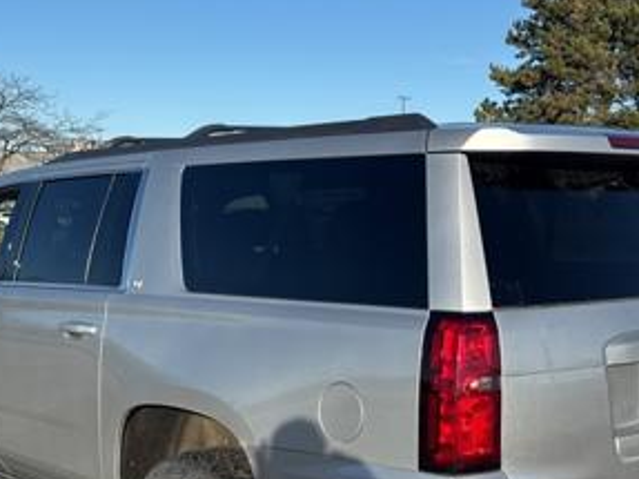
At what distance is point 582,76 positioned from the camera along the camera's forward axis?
4428cm

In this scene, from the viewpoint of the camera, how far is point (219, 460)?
3463mm

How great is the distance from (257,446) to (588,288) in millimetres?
1119

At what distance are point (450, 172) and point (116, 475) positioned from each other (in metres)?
1.78

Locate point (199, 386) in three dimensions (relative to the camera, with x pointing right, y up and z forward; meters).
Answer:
(-0.40, -0.48, 3.47)

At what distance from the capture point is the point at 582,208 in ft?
11.0

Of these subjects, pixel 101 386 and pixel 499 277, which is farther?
pixel 101 386

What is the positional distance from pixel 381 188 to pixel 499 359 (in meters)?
0.68

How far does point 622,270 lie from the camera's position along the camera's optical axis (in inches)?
131

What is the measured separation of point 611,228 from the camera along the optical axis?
3387 millimetres

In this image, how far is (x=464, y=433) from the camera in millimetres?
2828

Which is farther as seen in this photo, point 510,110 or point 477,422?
point 510,110

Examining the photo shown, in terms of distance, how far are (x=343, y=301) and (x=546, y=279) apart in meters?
0.60

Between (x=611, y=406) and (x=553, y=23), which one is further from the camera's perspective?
(x=553, y=23)

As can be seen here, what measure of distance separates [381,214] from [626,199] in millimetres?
881

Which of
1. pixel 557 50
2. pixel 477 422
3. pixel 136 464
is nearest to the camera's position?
pixel 477 422

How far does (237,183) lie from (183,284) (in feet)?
1.31

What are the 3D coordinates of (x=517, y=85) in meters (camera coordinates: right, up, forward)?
(8.39, 6.45, 45.63)

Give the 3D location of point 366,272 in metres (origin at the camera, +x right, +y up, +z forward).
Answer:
(0.14, -0.10, 3.16)

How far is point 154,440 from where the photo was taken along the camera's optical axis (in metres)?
3.83

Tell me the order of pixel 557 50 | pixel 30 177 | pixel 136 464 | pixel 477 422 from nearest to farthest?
pixel 477 422, pixel 136 464, pixel 30 177, pixel 557 50

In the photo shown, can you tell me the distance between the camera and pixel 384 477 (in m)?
2.90

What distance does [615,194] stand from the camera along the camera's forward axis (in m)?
3.48
